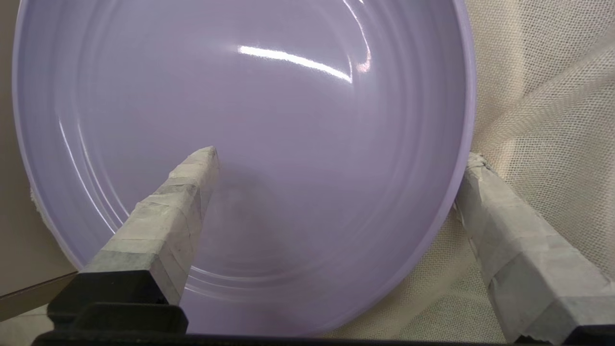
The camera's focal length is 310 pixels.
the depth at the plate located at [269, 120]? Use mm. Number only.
129
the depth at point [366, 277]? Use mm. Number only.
110
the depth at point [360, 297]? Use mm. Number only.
106
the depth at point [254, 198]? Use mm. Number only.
133
